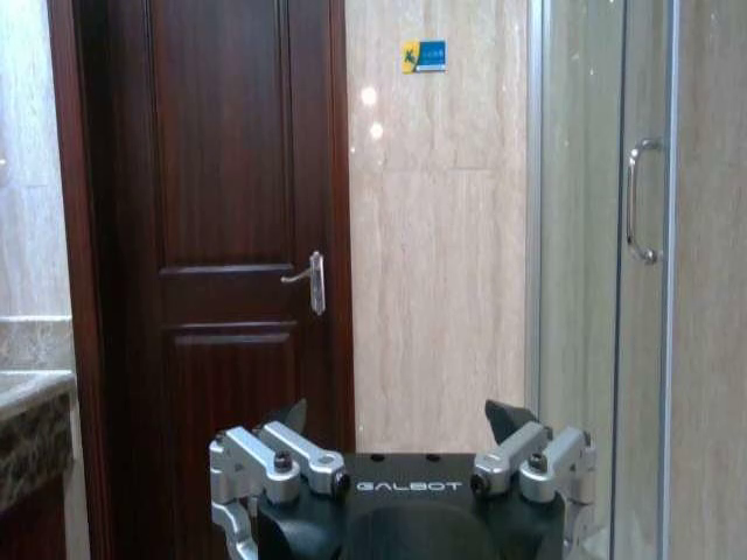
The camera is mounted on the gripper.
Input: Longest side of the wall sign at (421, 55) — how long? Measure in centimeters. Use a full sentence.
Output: A ruler laid along the wall sign at (421, 55) would read about 12 centimeters.
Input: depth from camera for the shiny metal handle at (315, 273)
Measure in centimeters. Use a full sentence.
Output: Relative to the camera, the shiny metal handle at (315, 273) sits at a depth of 118 centimeters.
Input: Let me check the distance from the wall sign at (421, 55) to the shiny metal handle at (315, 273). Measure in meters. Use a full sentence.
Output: A string stretched from the wall sign at (421, 55) to the shiny metal handle at (315, 273) would measure 0.57 meters.
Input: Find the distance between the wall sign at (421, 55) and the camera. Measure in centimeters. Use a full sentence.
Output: The range from the camera to the wall sign at (421, 55) is 107 centimeters.
